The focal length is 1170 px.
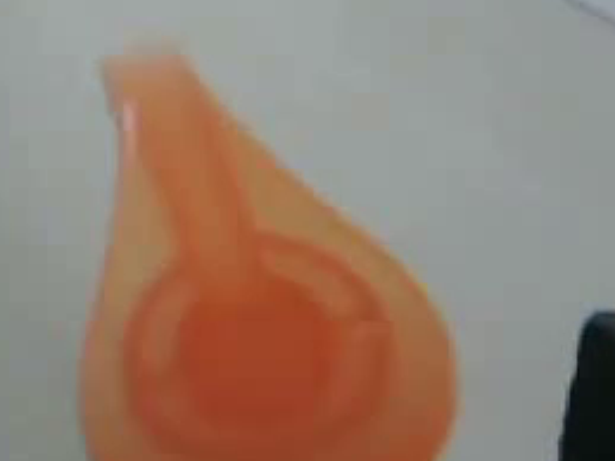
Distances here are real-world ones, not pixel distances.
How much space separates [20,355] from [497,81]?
0.259 meters

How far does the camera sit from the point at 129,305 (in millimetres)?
493

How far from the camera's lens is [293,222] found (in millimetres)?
516

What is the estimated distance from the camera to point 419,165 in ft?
1.758

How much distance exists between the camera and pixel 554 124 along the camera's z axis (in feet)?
1.792

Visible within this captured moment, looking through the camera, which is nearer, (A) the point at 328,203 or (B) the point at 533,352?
(B) the point at 533,352

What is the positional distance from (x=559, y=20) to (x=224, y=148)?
7.47 inches

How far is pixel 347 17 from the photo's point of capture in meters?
0.629

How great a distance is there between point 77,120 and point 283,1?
0.461 feet

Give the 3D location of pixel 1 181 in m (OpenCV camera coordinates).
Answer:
(-0.147, -0.023, 0.561)

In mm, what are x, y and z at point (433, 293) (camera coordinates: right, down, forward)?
(50, 25, 478)

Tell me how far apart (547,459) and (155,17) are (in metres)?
0.348

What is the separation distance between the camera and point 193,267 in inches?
19.77

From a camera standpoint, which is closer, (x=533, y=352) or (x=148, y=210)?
(x=533, y=352)

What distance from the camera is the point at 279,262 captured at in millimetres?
499

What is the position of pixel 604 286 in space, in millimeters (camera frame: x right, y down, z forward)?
(117, 21, 472)

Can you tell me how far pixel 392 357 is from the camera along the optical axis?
45.5cm

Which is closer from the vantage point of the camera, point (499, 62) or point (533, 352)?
point (533, 352)

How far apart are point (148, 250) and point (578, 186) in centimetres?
18.9

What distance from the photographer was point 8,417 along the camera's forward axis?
1.507ft

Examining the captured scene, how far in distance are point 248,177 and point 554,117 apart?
0.478 feet
